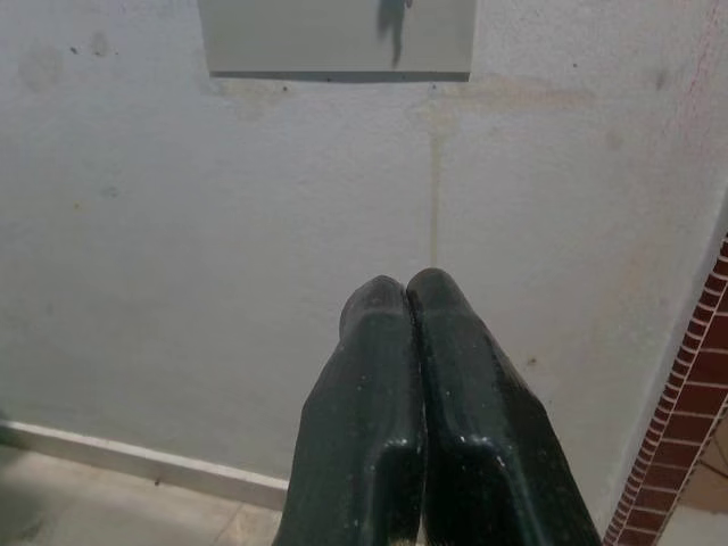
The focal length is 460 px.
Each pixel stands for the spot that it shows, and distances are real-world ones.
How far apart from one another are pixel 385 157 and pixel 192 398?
0.573 m

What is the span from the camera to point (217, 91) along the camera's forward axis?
0.561 m

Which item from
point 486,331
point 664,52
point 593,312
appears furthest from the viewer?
point 593,312

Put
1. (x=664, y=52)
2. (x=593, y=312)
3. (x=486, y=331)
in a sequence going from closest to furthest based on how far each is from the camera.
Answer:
(x=486, y=331) < (x=664, y=52) < (x=593, y=312)

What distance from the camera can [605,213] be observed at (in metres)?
0.515

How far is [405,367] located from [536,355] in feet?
1.999

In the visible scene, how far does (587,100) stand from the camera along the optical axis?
46.9cm

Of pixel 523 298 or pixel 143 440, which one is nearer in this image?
pixel 523 298

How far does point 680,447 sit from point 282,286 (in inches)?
22.56

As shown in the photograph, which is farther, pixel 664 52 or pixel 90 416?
pixel 90 416

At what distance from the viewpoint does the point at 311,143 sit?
56.3 cm

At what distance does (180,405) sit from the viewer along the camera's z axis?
33.76 inches

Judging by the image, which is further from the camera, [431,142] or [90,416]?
[90,416]

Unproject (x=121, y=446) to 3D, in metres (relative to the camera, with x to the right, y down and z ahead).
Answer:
(-0.493, 0.366, 0.958)

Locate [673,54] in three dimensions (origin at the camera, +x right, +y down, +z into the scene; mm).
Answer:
(288, -197, 435)

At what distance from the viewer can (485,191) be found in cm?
53.6

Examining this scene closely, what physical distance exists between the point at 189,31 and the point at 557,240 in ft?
1.592

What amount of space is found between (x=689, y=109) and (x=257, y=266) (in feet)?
1.753

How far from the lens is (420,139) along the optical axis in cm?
52.6

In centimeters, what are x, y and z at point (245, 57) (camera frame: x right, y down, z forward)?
(-13.4, -23.8, 53.2)

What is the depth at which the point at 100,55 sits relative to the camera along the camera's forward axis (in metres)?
0.579

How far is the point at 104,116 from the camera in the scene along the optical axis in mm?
618

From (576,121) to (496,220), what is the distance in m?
0.132
